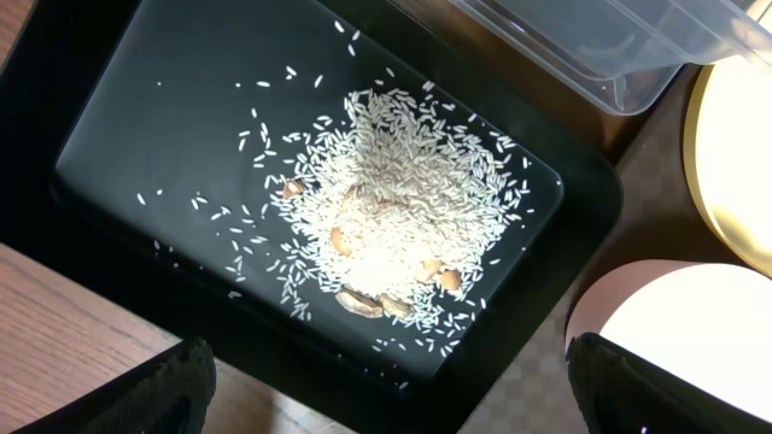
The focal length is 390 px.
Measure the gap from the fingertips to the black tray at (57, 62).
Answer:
20.4 centimetres.
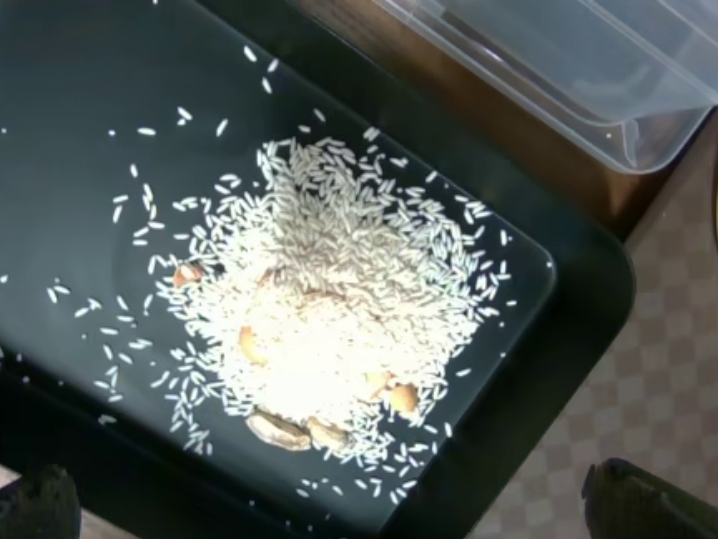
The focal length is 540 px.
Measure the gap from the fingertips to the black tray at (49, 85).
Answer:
19.0 centimetres.
